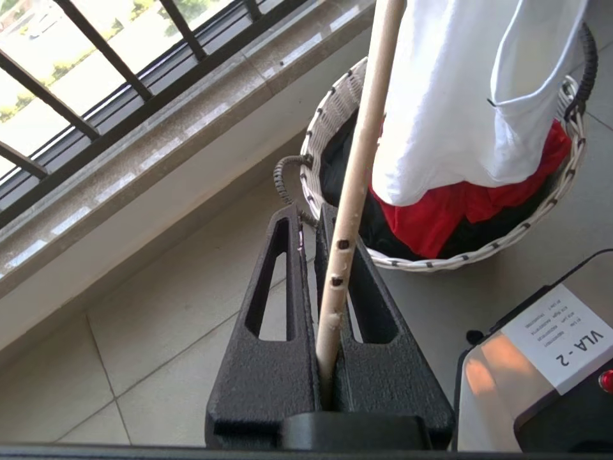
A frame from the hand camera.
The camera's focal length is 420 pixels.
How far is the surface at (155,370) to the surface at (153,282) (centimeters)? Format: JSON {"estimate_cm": 21.4}
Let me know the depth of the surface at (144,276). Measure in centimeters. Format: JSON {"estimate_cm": 103.2}
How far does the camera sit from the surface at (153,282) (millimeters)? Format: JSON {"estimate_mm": 1021}
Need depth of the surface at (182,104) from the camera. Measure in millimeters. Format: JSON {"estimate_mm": 824}
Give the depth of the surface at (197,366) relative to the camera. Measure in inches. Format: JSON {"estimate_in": 36.1}
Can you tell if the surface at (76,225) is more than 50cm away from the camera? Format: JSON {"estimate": true}
